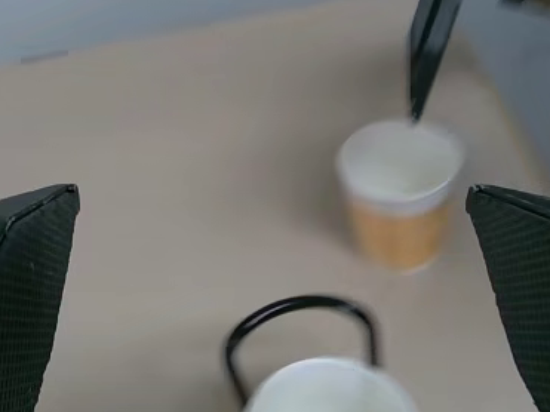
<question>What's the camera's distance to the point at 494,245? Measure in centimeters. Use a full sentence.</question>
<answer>In this image, the depth of the point at 494,245 is roughly 10.2 centimeters.</answer>
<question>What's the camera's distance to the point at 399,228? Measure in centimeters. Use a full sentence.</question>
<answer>In this image, the depth of the point at 399,228 is roughly 36.8 centimeters.</answer>
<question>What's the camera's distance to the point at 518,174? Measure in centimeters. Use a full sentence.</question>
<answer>In this image, the depth of the point at 518,174 is roughly 44.6 centimeters.</answer>
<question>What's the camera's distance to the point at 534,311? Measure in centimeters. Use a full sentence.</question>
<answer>In this image, the depth of the point at 534,311 is roughly 9.0 centimeters.</answer>
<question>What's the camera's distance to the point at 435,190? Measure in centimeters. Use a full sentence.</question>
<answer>In this image, the depth of the point at 435,190 is roughly 34.5 centimeters.</answer>
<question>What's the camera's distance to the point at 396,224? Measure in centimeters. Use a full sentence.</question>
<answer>In this image, the depth of the point at 396,224 is roughly 36.4 centimeters.</answer>
